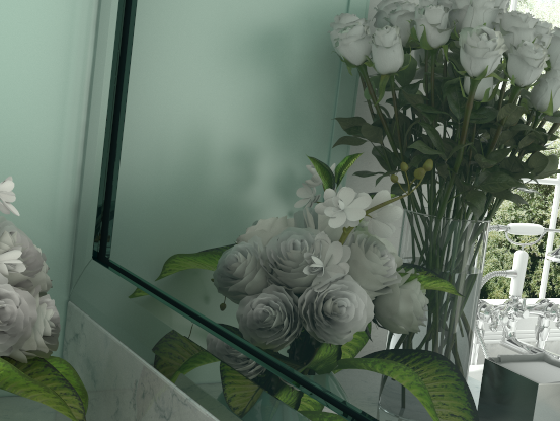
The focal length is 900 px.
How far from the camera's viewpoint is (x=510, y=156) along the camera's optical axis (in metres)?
0.57

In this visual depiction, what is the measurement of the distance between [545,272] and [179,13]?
1.96 feet

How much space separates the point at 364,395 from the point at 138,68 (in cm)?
57

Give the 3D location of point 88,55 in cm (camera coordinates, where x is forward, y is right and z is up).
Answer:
(121, -26, 21)

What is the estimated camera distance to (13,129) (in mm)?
1173

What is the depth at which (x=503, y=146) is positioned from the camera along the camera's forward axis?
0.58 m

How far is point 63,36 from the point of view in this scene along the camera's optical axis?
119 centimetres

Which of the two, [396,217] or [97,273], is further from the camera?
[97,273]

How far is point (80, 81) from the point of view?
1209mm

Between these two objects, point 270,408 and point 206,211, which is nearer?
point 270,408

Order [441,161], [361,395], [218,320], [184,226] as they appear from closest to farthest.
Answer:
1. [441,161]
2. [361,395]
3. [218,320]
4. [184,226]

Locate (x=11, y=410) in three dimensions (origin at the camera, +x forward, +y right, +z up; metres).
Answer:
(1.18, -0.35, -0.26)

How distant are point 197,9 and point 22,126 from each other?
1.13 ft

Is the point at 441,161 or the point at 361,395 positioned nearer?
the point at 441,161

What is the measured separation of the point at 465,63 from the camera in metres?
0.61

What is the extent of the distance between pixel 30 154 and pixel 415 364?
2.36 ft

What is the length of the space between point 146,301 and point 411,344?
17.5 inches

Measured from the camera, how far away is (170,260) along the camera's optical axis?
100 centimetres

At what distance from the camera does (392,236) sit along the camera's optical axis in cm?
67

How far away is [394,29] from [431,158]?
11 centimetres

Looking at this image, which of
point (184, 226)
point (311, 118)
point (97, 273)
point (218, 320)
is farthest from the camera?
point (97, 273)

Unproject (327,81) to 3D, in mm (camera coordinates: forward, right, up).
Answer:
(750, 40, 108)

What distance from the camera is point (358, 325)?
2.30 ft
